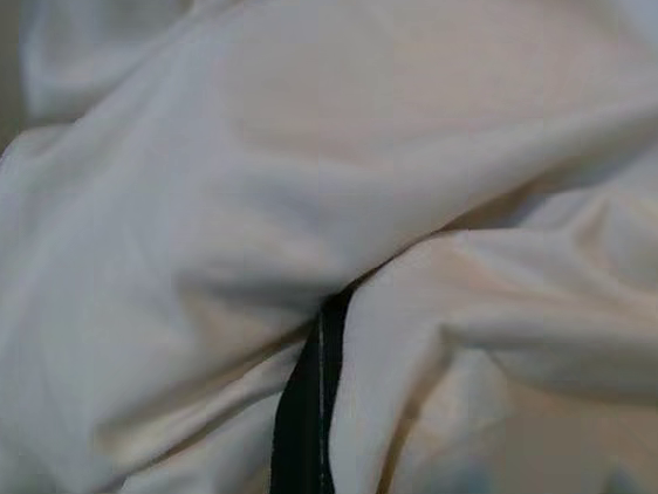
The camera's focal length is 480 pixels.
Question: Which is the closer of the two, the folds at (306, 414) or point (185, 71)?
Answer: the folds at (306, 414)

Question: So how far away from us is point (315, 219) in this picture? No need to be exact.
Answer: ~8 cm

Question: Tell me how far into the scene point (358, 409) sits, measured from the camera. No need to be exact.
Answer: ~7 cm

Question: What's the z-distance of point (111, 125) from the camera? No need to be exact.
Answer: ~10 cm

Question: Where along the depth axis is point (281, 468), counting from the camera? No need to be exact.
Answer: ~7 cm

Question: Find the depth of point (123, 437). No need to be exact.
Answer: ~9 cm

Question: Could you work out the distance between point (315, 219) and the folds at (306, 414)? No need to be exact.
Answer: ~3 cm

